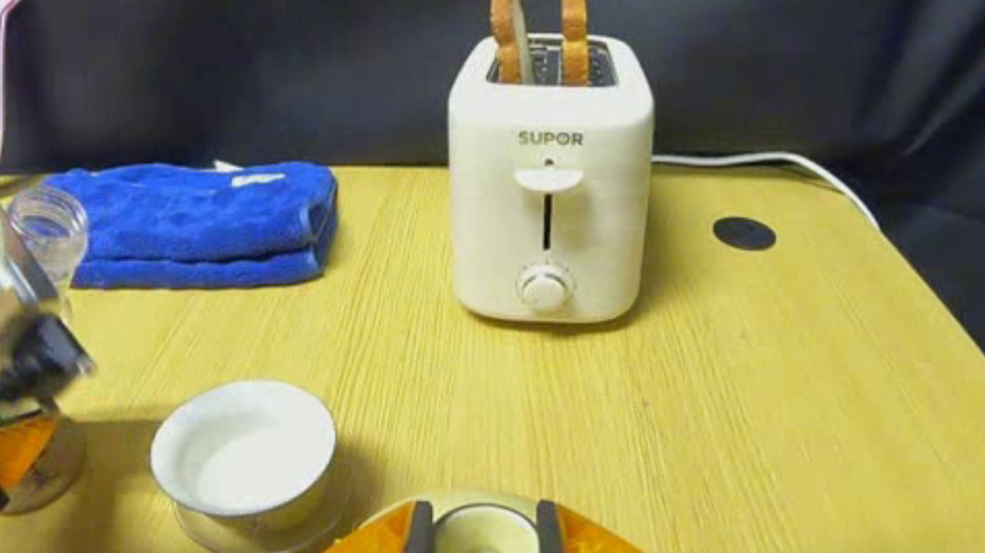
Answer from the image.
[request] Any idea which is longer in real life, the cup at <249, 485> or the white toaster at <543, 137>?
[reply] the white toaster
[request] Given the cup at <249, 485>, is the white toaster at <543, 137> down or up from it in the picture?
[reply] up
[request] Across the image, toward the white toaster at <543, 137>, which way does the blue towel at <195, 226> need to go? Left or right?
[reply] right
[request] Where the white toaster at <543, 137> is the reference, is the cup at <249, 485> right or left of it in the photo?
[reply] left
[request] Is the blue towel at <195, 226> supposed to come closer to the camera or go farther from the camera to get to the cup at <249, 485>?
[reply] closer
[request] Looking at the picture, is the blue towel at <195, 226> down or up from the white toaster at <543, 137>? Just say which.
[reply] down
